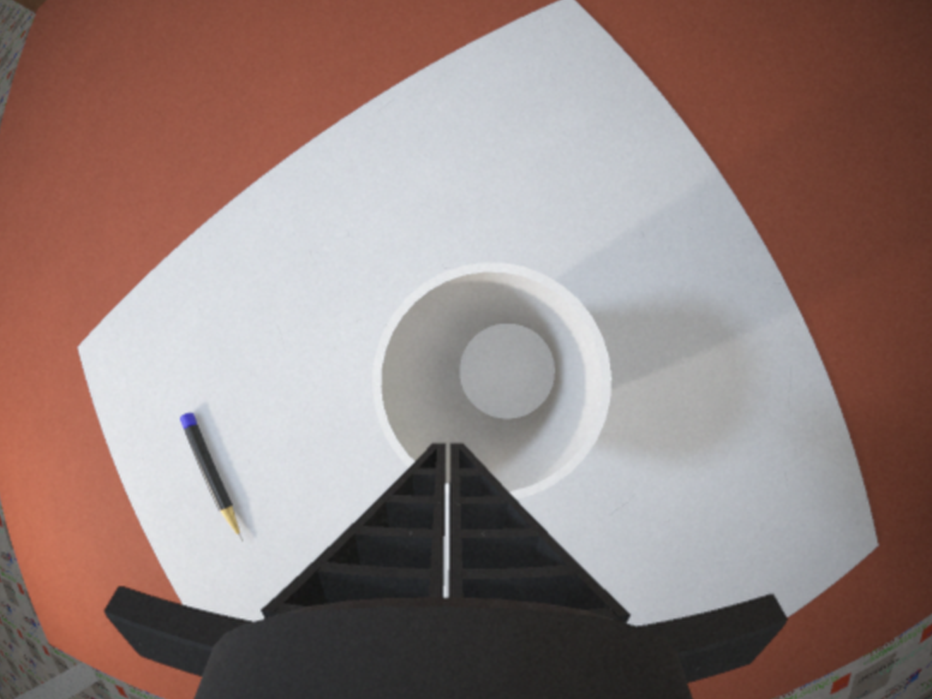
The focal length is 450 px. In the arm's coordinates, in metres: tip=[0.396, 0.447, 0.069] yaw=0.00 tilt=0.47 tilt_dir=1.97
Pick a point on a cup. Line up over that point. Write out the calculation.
Cup: pixel (494, 374)
Spot straight below the gripper: (502, 392)
Error right in the picture ≈ -0.005 m
Error up in the picture ≈ 0.009 m
Picture right, in the arm's axes = (cos(yaw), sin(yaw)) = (cos(0.00), sin(0.00)) = (1.000, 0.000)
Picture up, in the arm's axes = (-sin(yaw), cos(yaw)) = (0.000, 1.000)
Move = error right · picture right + error up · picture up = -0.005 · (1.000, 0.000) + 0.009 · (0.000, 1.000) = (-0.005, 0.009) m
Goal = tip + move = (0.396, 0.447) + (-0.005, 0.009) = (0.391, 0.456) m
Distance to move = √((-0.005)² + 0.009²) = 0.010 m
Lined up to begin with (within 0.02 m)? 0.010 < 0.02, so yes
